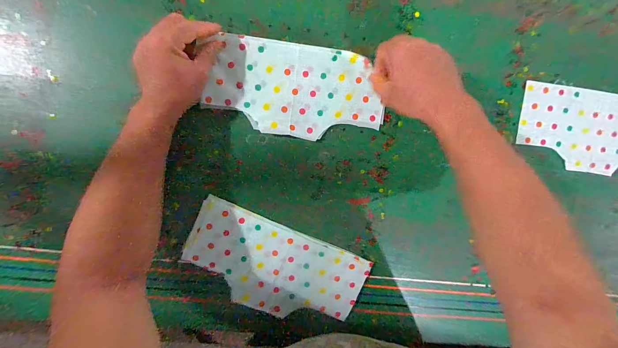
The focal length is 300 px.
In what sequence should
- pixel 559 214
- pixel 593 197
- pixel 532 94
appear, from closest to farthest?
pixel 559 214, pixel 532 94, pixel 593 197

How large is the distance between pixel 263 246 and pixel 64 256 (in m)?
0.248

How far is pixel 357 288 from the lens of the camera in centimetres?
50.1

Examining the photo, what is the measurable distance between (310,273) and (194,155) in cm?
26.6

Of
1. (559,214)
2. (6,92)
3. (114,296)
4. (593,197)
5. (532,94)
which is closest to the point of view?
(559,214)

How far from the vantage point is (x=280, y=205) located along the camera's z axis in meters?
0.471

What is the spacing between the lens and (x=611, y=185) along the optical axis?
543 millimetres

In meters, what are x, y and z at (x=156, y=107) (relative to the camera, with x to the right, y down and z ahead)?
(-0.202, -0.089, 0.393)

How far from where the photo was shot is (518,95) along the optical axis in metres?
0.497

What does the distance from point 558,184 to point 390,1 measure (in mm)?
479

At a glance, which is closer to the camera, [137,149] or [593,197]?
[137,149]

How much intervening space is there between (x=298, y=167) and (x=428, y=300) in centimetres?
31.8

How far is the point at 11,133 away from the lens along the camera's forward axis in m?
0.440

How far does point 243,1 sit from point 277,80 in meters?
0.127

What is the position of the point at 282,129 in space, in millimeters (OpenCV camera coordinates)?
(-40, -68, 455)

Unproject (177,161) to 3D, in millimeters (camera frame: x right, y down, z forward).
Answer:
(-193, -18, 434)

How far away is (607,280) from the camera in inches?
22.56

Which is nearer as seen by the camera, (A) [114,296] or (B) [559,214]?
(B) [559,214]

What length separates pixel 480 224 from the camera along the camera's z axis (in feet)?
1.166

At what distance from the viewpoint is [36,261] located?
516mm

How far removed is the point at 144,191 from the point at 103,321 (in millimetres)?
158

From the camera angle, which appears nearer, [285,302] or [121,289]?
[121,289]

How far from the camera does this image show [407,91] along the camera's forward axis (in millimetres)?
366
